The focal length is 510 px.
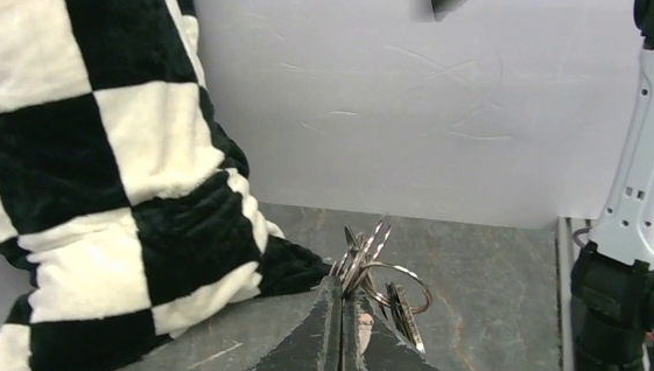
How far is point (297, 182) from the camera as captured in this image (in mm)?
946

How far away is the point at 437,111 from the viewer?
80.2cm

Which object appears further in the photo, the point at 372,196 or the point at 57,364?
the point at 372,196

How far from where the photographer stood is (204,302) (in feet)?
2.012

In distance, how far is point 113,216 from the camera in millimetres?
591

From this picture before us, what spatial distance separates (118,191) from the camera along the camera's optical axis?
59.6cm

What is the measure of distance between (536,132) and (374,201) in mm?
297

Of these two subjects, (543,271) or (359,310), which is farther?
(543,271)

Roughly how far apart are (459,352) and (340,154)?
0.430m

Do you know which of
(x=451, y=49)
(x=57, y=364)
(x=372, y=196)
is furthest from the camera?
(x=372, y=196)

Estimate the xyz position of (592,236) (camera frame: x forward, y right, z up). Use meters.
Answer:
(0.473, 0.258, -0.049)

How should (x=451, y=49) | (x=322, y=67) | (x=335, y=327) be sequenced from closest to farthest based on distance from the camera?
(x=335, y=327)
(x=451, y=49)
(x=322, y=67)

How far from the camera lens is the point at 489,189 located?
0.825 m

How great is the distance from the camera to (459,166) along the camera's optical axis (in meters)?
0.825

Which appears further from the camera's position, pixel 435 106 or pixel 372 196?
pixel 372 196

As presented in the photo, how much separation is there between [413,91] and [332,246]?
276 mm

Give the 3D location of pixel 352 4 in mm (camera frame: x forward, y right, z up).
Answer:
(779, 40, 271)

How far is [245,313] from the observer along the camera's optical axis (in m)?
0.661

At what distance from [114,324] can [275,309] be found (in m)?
0.198

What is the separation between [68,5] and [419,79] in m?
0.479

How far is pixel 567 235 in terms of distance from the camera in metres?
0.757

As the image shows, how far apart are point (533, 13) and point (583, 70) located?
0.108 m

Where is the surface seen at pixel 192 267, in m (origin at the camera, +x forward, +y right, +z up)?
(0.593, -0.156, -0.097)
